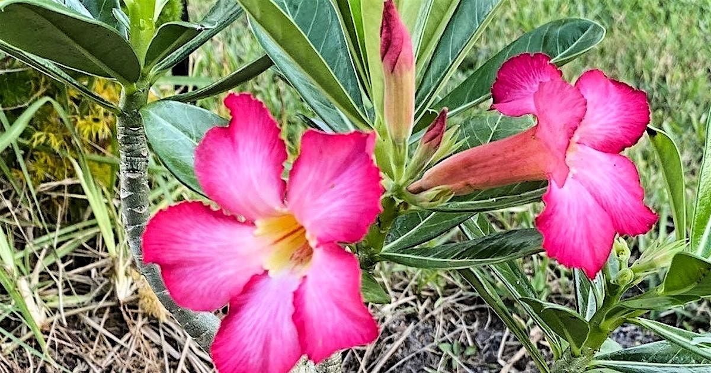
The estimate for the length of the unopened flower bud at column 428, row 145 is 0.9 inches.
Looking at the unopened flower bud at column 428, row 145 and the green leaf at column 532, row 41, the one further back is the green leaf.
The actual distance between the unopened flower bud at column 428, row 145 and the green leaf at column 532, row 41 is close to 3.8 inches.
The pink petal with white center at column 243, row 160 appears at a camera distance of 11.6 inches.
